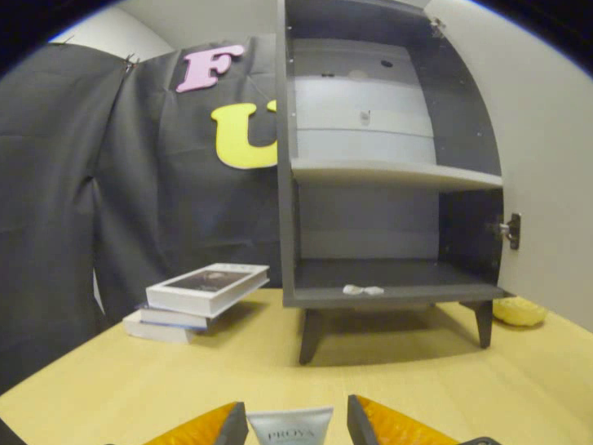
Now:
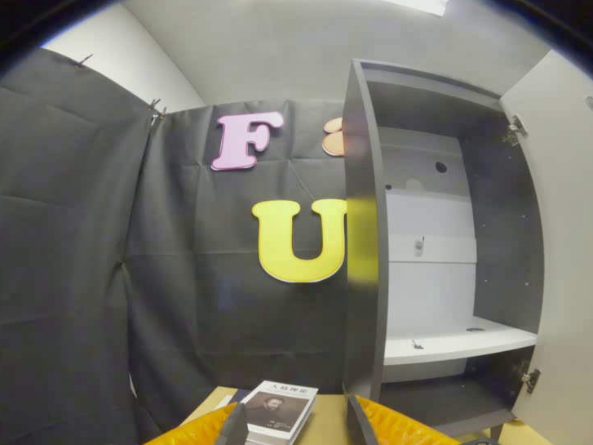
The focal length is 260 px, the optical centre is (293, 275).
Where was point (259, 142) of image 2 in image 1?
[221, 67]
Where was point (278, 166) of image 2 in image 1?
[238, 81]
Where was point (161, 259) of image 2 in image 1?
[127, 168]
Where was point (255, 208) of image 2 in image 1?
[214, 113]
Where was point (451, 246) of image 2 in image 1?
[403, 120]
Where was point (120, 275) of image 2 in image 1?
[89, 186]
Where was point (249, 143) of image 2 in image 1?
[211, 68]
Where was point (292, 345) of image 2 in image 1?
[249, 237]
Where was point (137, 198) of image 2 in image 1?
[109, 123]
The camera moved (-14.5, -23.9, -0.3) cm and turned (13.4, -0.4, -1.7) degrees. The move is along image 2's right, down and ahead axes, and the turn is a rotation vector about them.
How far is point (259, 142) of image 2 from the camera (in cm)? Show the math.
Same point in image 1: (221, 67)
Lens distortion: too large to triangulate
Depth ≈ 99.0 cm
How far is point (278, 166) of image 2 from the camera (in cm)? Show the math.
Same point in image 1: (238, 81)
Lens distortion: too large to triangulate
Depth ≈ 97.9 cm
